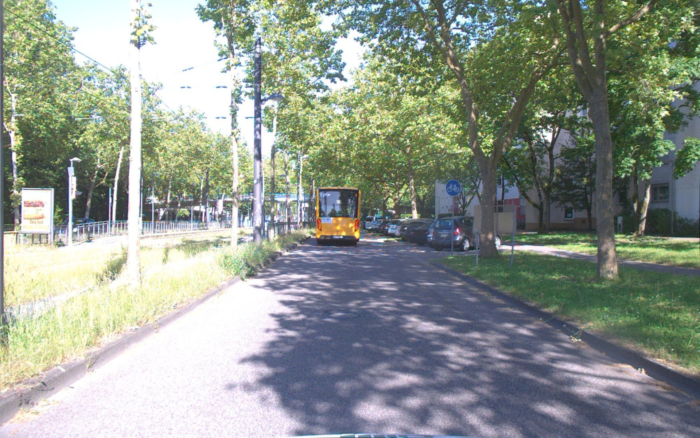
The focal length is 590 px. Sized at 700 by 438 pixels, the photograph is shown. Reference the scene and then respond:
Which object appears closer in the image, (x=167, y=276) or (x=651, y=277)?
(x=167, y=276)

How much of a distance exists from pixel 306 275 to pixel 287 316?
6.14 metres

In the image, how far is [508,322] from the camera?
28.7ft

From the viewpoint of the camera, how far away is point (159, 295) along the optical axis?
890 cm

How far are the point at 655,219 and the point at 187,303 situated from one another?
4123 centimetres

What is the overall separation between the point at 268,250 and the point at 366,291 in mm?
10086

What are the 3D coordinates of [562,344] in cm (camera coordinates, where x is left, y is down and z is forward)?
(-254, 151, 721)

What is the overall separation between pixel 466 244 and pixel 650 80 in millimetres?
11723

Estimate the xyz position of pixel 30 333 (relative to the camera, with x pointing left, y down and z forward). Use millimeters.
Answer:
(3168, 1092, 5741)

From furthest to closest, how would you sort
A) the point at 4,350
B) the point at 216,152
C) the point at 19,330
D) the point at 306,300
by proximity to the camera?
the point at 216,152
the point at 306,300
the point at 19,330
the point at 4,350

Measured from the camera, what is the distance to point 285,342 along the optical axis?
23.4 feet

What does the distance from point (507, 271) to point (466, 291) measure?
1923 mm

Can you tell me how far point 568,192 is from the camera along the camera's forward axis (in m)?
49.6

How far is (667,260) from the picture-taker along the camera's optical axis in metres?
18.2

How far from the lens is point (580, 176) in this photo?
49.4 meters

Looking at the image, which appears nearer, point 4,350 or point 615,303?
point 4,350

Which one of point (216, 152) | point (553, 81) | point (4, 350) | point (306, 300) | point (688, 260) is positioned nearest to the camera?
point (4, 350)

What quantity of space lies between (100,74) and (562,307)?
130 feet

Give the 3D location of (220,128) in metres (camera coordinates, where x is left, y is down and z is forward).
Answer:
(14.95, -9.16, 64.94)

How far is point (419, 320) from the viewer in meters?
8.84

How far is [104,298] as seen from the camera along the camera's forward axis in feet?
25.7

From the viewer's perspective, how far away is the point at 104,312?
7.11m
